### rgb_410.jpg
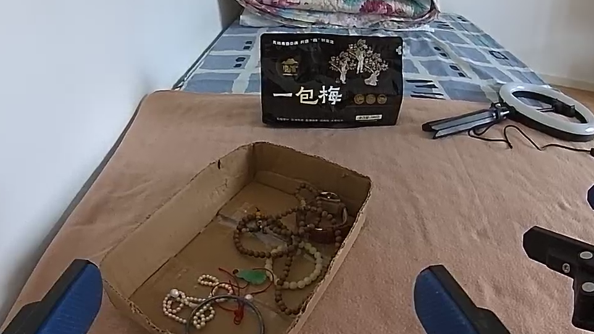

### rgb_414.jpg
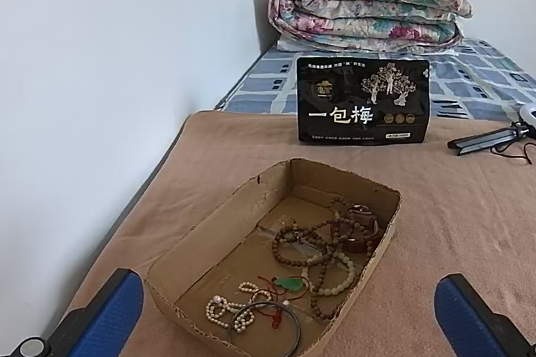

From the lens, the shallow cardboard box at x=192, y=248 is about 36.6 cm away.
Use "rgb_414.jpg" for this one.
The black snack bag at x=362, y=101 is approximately 15.6 cm in width.
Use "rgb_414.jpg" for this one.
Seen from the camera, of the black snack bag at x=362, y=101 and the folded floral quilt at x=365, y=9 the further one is the folded floral quilt.
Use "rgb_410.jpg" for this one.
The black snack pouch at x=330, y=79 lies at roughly 59.4 cm from the camera.
